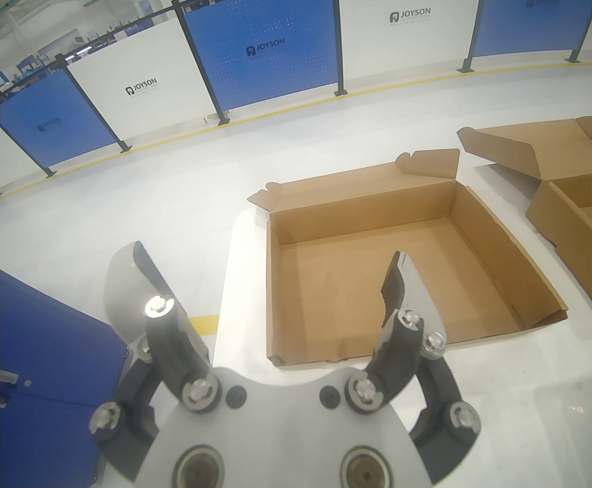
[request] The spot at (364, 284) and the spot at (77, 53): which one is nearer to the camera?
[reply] The spot at (364, 284).
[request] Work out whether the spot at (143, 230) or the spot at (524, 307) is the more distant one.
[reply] The spot at (143, 230).
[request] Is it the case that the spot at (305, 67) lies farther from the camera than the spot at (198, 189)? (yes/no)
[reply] Yes.
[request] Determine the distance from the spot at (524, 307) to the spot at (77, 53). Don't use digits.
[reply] Four hundred thirteen centimetres.
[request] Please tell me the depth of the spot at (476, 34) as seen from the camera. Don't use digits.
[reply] Two hundred twenty centimetres.
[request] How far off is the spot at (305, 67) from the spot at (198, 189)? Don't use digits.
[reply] One hundred ninety-five centimetres.
